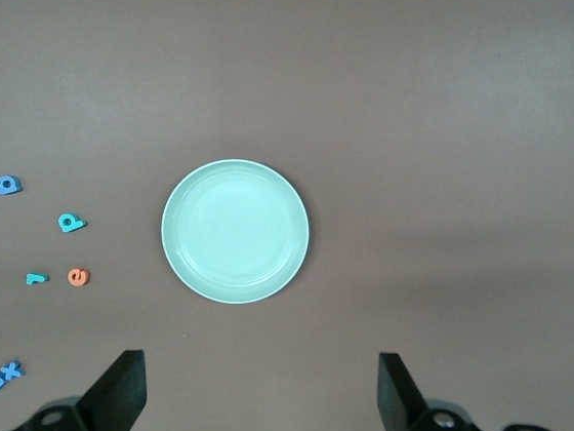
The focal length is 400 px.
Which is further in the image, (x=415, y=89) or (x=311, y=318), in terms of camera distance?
(x=311, y=318)

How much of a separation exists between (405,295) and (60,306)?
50.5cm

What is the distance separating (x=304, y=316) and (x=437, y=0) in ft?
1.534

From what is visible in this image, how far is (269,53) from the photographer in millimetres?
527

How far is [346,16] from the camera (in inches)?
20.46

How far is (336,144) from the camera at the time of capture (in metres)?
0.544

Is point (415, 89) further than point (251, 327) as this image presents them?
No

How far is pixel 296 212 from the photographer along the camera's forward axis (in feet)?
1.780

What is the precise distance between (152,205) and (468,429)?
1.705 feet

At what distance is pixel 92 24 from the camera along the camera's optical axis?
20.65 inches

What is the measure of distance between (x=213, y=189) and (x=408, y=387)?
458mm

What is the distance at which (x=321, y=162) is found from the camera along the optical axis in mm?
548

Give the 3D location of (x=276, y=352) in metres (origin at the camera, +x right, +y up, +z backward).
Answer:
(-0.016, -0.204, -0.589)

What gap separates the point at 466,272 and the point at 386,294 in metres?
0.119

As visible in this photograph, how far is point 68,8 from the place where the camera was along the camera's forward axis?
20.55 inches

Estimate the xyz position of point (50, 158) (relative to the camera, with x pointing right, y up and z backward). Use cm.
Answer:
(-32.8, 7.9, -55.1)

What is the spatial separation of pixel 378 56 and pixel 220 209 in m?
0.297

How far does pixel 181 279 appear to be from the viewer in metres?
0.549

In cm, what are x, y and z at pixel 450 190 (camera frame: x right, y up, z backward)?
(22.9, 3.5, -55.1)

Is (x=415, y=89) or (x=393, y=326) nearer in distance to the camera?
(x=415, y=89)

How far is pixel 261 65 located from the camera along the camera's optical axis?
53.0 cm
